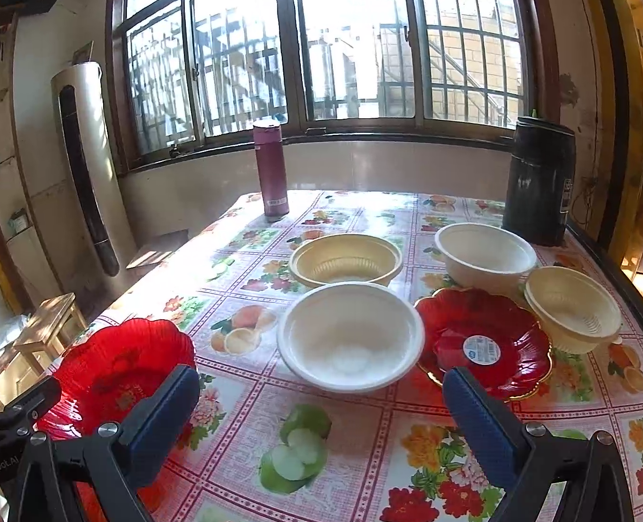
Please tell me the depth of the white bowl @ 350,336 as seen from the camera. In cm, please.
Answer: I'd estimate 30.8 cm.
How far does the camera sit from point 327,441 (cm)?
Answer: Roughly 20.3 cm.
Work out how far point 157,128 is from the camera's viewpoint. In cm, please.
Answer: 163.0 cm from the camera.
